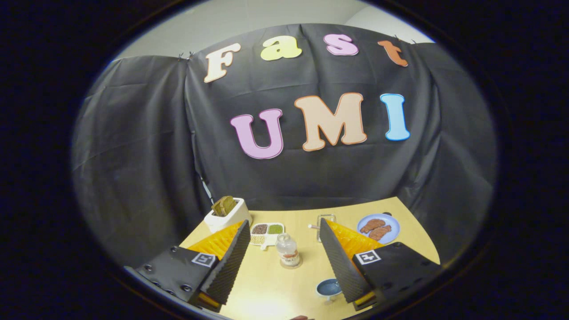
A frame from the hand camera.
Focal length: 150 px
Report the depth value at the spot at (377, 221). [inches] About 20.0 inches.
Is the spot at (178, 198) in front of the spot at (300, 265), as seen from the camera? No.
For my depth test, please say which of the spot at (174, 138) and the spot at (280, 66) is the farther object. the spot at (174, 138)
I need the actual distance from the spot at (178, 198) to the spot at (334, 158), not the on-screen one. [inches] About 38.7 inches apart.
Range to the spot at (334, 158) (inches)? About 29.3 inches.
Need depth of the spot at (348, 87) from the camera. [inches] 23.7 inches from the camera.
